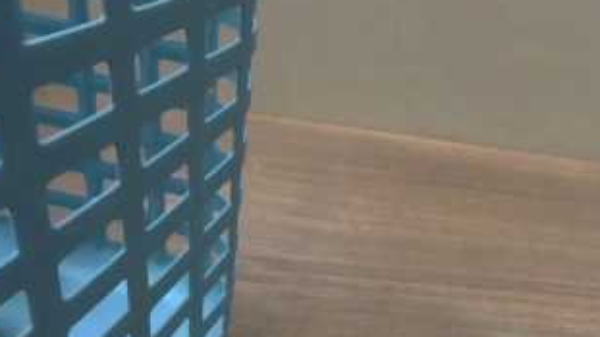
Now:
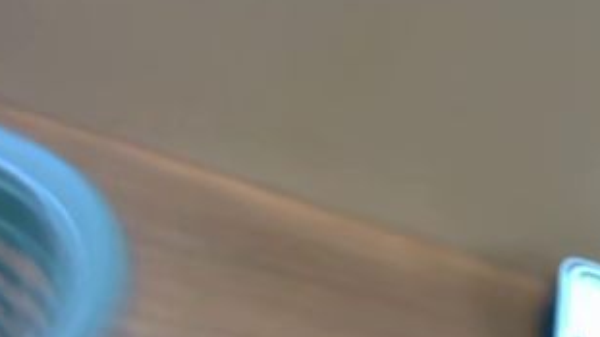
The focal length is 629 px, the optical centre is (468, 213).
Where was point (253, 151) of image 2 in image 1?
[412, 89]
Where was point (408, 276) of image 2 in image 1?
[596, 186]
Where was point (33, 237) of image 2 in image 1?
out of view
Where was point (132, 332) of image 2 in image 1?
[327, 230]
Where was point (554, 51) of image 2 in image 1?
out of view
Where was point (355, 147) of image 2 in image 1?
[512, 53]
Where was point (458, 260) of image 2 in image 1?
out of view
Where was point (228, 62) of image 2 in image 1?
out of view
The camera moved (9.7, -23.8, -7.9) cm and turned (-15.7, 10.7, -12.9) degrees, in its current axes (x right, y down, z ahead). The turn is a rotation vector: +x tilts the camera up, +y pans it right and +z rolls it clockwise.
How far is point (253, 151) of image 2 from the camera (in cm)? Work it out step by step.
In image 1: (412, 89)
Lens distortion: small
Corrected for the turn = (412, 89) rotated by (15.7, -10.7, 12.9) degrees = (333, -138)
Parallax in y = -138 - 151 = -289 px
Pixels from centre = -138 - 213 = -351 px
Depth = (focal length · move down - pixels from centre · move ahead) / parallax = (629 · (-23.8) - (-351) · (-7.9)) / (-289) = (-14970.2 - 2772.9) / (-289) = -17743.1 / (-289) = 61.4 cm
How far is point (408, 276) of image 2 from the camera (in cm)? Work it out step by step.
In image 1: (596, 186)
Lens distortion: small
Corrected for the turn = (596, 186) rotated by (15.7, -10.7, 12.9) degrees = (503, 28)
Parallax in y = 28 - 276 = -248 px
Pixels from centre = 28 - 213 = -185 px
Depth = (focal length · move down - pixels from centre · move ahead) / parallax = (629 · (-23.8) - (-185) · (-7.9)) / (-248) = (-14970.2 - 1461.5) / (-248) = -16431.7 / (-248) = 66.3 cm
